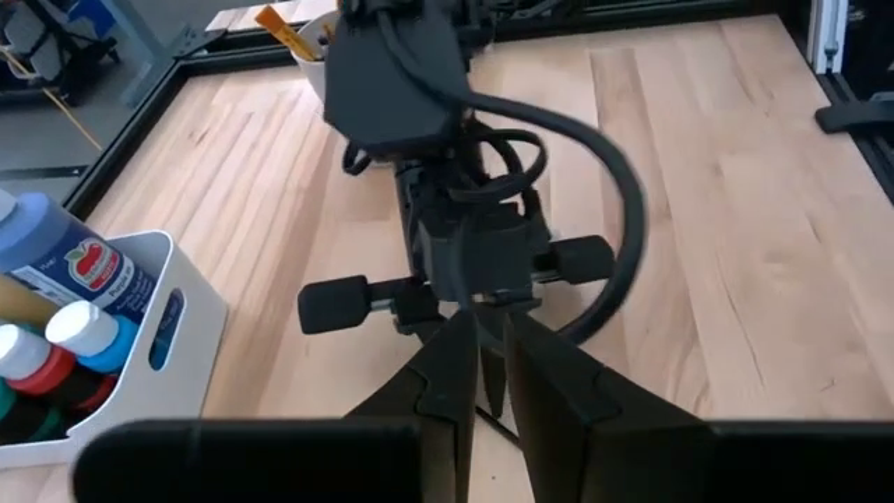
- The gripper needs to line up with the big blue bottle seen at [57, 256]; what side-to-side move does that take?
1: 9.6 in left
2: 9.6 in right
- 1
- how far forward along the gripper's axis is the big blue bottle seen at [57, 256] relative to the finger tips
1: 3.1 in
2: 22.2 in
3: 6.0 in
4: 11.6 in
- 3
